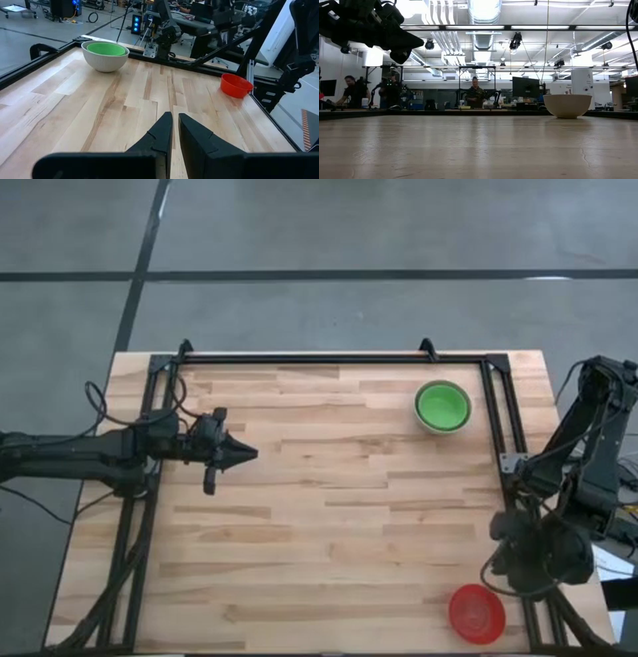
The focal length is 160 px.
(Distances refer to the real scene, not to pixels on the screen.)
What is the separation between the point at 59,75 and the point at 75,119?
203 mm

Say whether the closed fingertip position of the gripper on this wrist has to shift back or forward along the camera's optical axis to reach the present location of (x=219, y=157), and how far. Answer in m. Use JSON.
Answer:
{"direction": "back", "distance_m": 0.058}

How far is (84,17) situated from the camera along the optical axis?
4.59 meters

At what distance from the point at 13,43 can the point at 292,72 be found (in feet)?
11.59

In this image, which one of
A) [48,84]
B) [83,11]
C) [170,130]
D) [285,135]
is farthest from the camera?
[83,11]

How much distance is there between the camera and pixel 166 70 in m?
0.66

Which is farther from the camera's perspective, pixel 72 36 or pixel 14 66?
pixel 72 36

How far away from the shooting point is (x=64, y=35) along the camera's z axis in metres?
3.28

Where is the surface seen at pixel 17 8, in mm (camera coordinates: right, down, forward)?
(-3130, -1810, 3503)

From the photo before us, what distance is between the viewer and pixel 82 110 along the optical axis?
0.37 meters

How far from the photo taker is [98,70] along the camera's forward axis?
1.676 feet

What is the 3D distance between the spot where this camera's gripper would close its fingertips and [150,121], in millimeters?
280

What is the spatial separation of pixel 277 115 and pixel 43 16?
5.38m

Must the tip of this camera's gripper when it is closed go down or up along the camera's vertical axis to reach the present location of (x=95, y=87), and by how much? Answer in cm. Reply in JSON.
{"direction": "up", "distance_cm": 2.9}

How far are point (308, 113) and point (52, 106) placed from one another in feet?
11.21

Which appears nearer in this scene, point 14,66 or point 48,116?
point 48,116

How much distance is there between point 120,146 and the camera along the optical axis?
30.8 centimetres

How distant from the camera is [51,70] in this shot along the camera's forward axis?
0.47 m

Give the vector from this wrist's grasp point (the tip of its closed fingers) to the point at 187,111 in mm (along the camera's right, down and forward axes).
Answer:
(63, 36, 341)

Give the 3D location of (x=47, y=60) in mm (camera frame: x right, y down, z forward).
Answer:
(-360, -99, 511)

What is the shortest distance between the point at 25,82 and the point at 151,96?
0.32 meters

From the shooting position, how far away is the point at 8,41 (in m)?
2.54

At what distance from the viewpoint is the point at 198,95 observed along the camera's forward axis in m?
0.54

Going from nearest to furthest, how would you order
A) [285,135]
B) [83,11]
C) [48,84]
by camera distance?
1. [48,84]
2. [285,135]
3. [83,11]

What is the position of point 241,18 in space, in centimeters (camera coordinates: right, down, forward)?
(25.6, -23.1, 50.8)

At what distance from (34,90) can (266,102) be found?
905 millimetres

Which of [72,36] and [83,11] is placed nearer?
[72,36]
